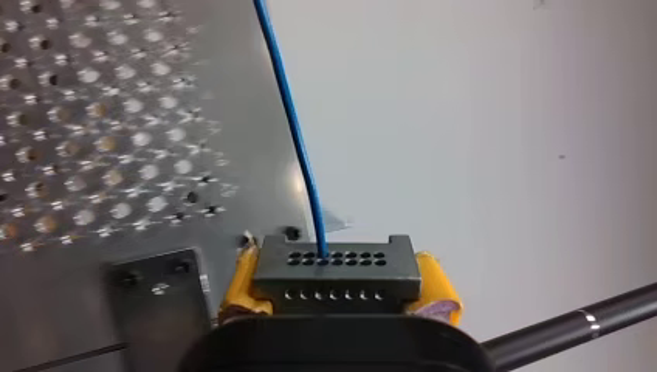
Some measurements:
Estimate depth: the surface at (x=456, y=61).

Roughly 37.0 centimeters.

What depth would a depth sensor at the camera report for the surface at (x=233, y=48)?

Roughly 29.5 centimeters.

From where the camera sits, does the surface at (x=440, y=30) lie nearer than the surface at (x=580, y=292)? Reply YES or NO.

YES.

The surface at (x=160, y=177) is how far from the camera?

Roughly 28.3 centimeters.

From where this photo was taken, how far away is the surface at (x=447, y=78)?

Roughly 36.9 centimeters.

